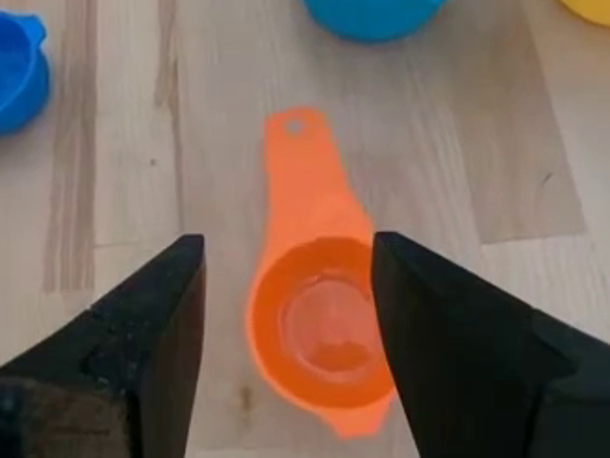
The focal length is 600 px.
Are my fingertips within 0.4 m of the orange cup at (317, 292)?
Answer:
Yes
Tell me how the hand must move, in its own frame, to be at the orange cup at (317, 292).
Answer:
0.029 m right; 0.096 m down; 0.134 m forward
